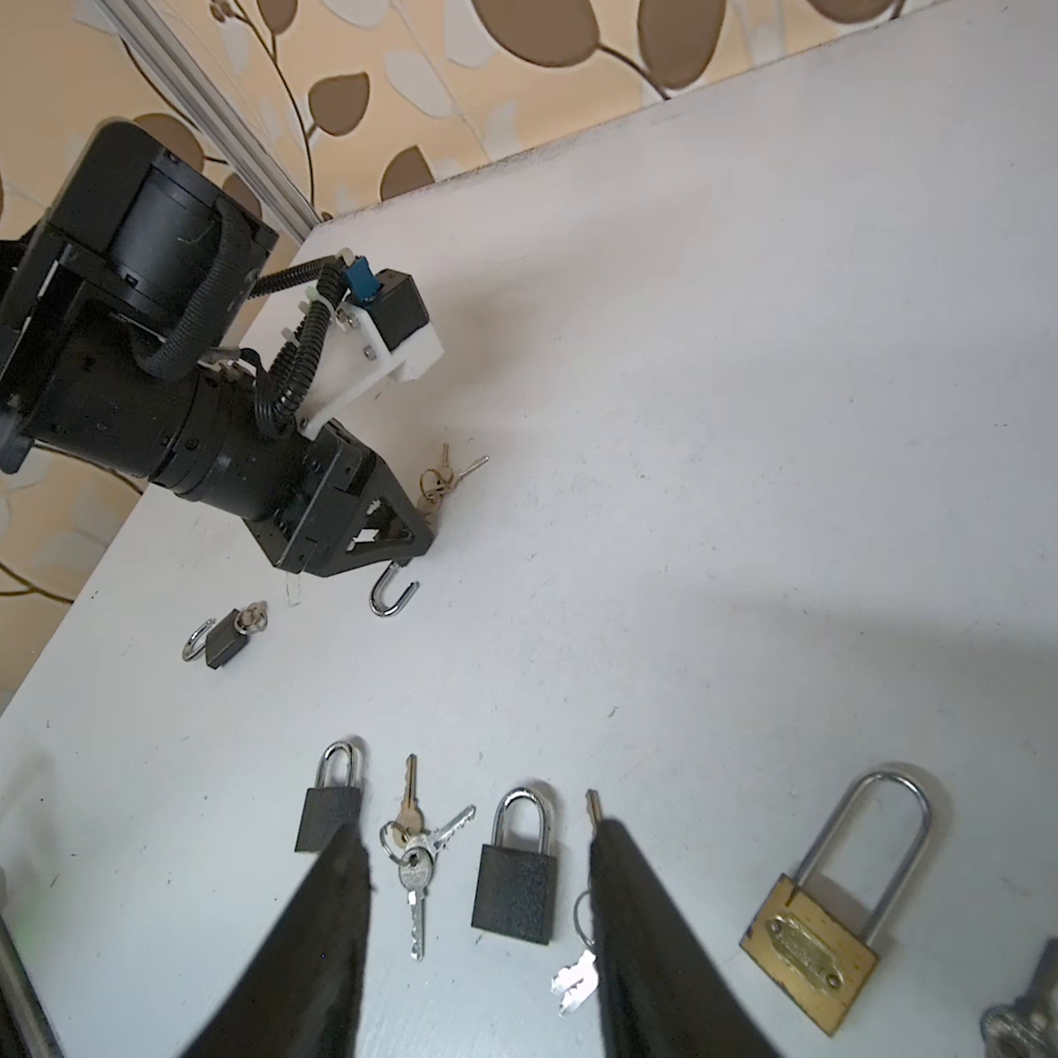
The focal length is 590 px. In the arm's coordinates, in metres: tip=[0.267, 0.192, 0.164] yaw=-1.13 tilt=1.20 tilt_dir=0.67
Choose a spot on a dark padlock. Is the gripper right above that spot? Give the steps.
Dark padlock: pixel (331, 802)
Going straight down, the gripper lands at: (708, 937)
Error right in the image: about -0.169 m
Error up in the image: about 0.060 m
Image right, in the arm's axes = (cos(yaw), sin(yaw)) = (cos(-1.13), sin(-1.13)) = (0.427, -0.904)
Image up, in the arm's axes = (-sin(yaw), cos(yaw)) = (0.904, 0.427)
Move = error right * image right + error up * image up = -0.169 * (0.427, -0.904) + 0.060 * (0.904, 0.427) = (-0.018, 0.178) m
Target = tip + move = (0.267, 0.192) + (-0.018, 0.178) = (0.249, 0.370) m
Length of the move = sqrt((-0.018)^2 + 0.178^2) = 0.179 m
Lined up (within 0.02 m)? 0.179 >= 0.02, so no
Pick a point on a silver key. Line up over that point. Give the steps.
Silver key: pixel (420, 861)
Going straight down, the gripper lands at: (708, 937)
Error right in the image: about -0.119 m
Error up in the image: about 0.032 m
Image right, in the arm's axes = (cos(yaw), sin(yaw)) = (cos(-1.13), sin(-1.13)) = (0.427, -0.904)
Image up, in the arm's axes = (-sin(yaw), cos(yaw)) = (0.904, 0.427)
Move = error right * image right + error up * image up = -0.119 * (0.427, -0.904) + 0.032 * (0.904, 0.427) = (-0.022, 0.121) m
Target = tip + move = (0.267, 0.192) + (-0.022, 0.121) = (0.245, 0.313) m
Length of the move = sqrt((-0.022)^2 + 0.121^2) = 0.123 m
Lined up to begin with (within 0.02 m)? 0.123 >= 0.02, so no
